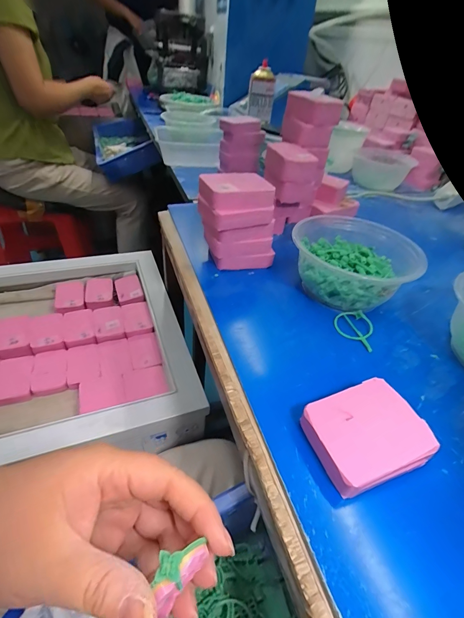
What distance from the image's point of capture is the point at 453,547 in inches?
7.30

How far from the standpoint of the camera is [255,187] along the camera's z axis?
1.132 ft

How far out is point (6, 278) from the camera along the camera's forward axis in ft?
1.923

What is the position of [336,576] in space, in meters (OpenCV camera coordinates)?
(0.055, 0.141, 0.169)

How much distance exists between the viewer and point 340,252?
0.344m

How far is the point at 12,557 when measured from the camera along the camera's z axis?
13.0 centimetres

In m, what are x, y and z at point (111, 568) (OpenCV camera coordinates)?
(-0.048, 0.104, 0.128)

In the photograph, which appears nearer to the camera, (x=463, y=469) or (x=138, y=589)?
(x=138, y=589)

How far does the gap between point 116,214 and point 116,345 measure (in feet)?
2.860

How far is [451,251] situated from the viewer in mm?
488

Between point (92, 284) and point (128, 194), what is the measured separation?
0.673m

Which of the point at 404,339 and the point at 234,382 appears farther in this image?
the point at 404,339

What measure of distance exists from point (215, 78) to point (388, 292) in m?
1.101

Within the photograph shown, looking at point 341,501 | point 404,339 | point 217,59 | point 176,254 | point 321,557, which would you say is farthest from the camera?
point 217,59

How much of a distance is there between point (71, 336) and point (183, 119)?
632 millimetres

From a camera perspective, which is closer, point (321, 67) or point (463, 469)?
point (463, 469)

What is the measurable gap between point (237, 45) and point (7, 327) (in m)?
0.952

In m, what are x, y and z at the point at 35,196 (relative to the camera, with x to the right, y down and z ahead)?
(-0.659, -0.379, 1.075)

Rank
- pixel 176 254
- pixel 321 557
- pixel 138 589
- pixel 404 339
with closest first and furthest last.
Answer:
pixel 138 589, pixel 321 557, pixel 404 339, pixel 176 254

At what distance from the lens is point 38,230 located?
1.233 metres

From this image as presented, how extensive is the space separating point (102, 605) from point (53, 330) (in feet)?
1.501

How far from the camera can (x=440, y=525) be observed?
0.632 feet

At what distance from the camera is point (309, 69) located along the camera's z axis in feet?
3.491
